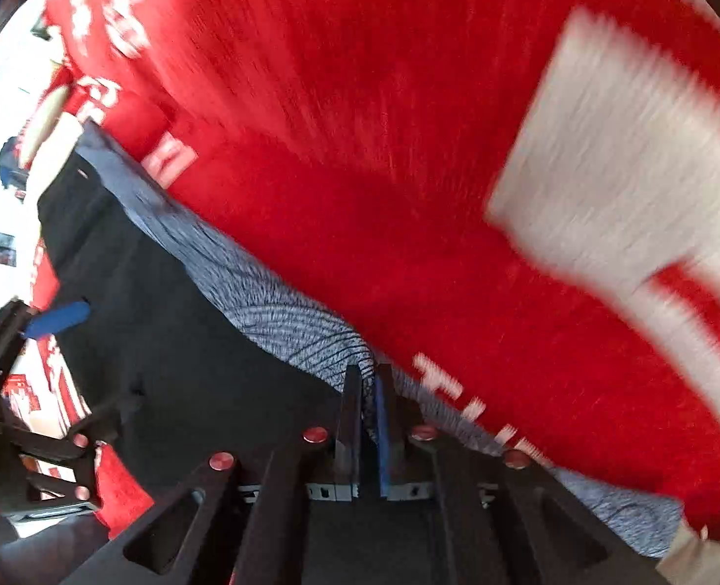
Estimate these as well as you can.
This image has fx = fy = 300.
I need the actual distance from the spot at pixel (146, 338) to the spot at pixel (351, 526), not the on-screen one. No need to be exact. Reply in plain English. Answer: My estimate is 18 cm.
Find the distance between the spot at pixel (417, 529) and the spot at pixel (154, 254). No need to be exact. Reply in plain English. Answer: Roughly 25 cm.
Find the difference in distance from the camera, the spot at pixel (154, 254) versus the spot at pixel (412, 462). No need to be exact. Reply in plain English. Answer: Estimated 12 cm.
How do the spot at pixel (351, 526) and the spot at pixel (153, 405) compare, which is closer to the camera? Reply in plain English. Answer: That's the spot at pixel (351, 526).
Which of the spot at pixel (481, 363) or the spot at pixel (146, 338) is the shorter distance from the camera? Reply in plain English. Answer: Going with the spot at pixel (481, 363).
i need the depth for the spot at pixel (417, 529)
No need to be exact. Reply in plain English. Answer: 12 cm from the camera.
